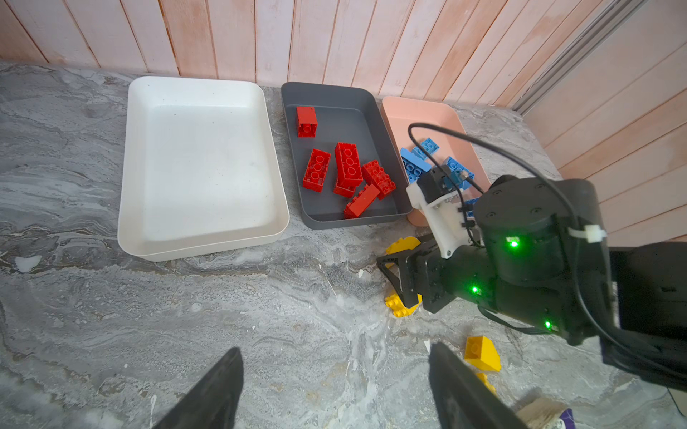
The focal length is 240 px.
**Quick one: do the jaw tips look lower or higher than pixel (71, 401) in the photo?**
Higher

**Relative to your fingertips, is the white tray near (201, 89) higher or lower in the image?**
Higher

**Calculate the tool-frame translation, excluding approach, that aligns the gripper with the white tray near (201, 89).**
Left: 0.214 m and up: 0.092 m

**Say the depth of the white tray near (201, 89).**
0.391 m

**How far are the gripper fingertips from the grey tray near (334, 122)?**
0.448 m

